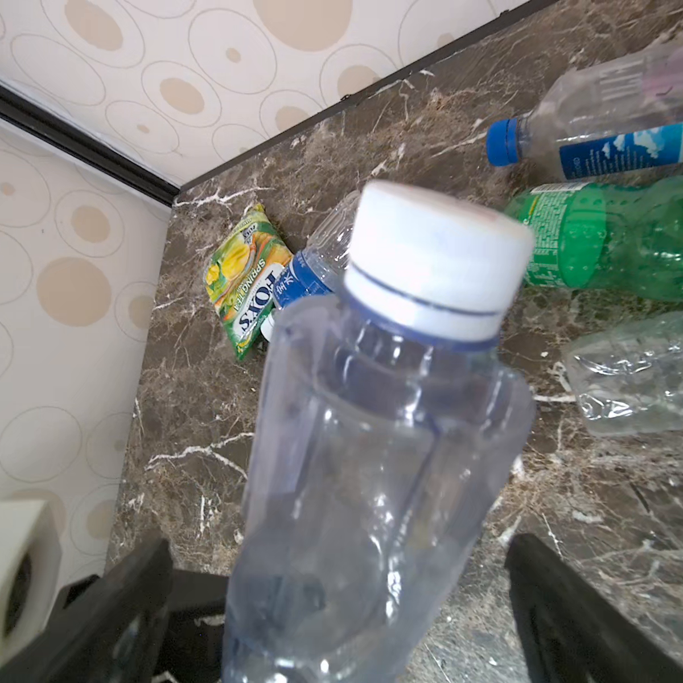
What tool-frame translation puts the tip on the green Sprite bottle @ (634, 236) (cm)? Format: JSON Positive means right and down and forward. -> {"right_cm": 15.9, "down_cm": -4.1, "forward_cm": 14.1}
Give me the fingertip distance to the blue-labelled bottle @ (313, 266). Report lengths in cm. Format: JSON -> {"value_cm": 27.9}
